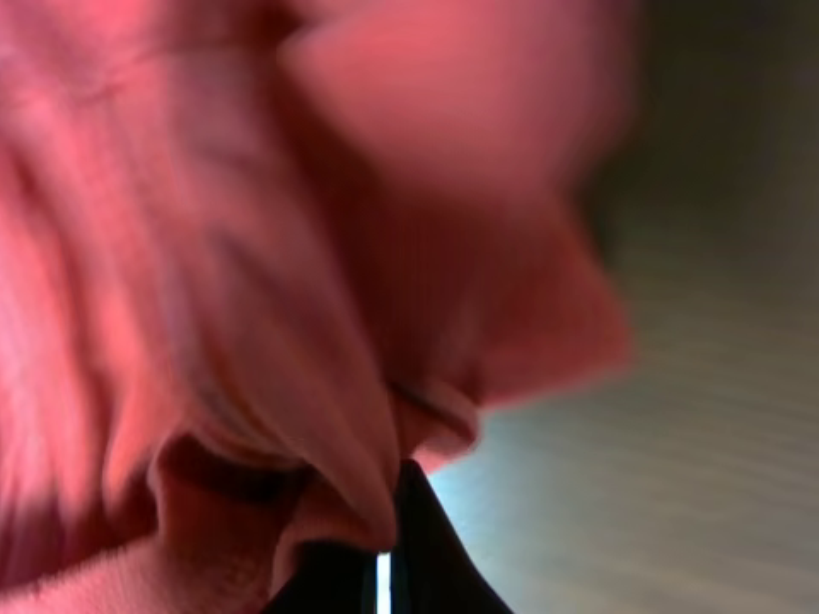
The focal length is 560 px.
### Say whether the arm needs to shift left or right to align with the red garment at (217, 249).
Looks like left.

### Tool tip moves 7 cm along its heading. Still short of the red garment afterwards?
no

